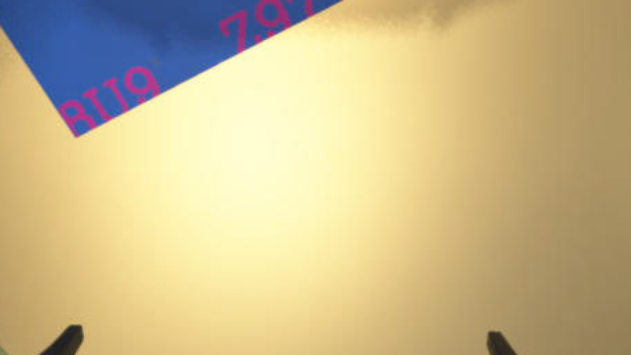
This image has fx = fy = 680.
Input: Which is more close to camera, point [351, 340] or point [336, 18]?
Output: Point [336, 18].
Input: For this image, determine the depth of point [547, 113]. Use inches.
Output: 11.5 in.
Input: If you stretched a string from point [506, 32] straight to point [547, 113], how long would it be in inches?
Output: 1.6 in.
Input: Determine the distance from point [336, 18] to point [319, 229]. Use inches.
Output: 3.7 in.
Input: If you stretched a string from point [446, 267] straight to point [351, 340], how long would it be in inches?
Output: 2.3 in.
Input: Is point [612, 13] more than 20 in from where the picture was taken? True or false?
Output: False.
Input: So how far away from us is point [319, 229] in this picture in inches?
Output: 12.1 in.
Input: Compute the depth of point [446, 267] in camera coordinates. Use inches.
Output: 12.5 in.
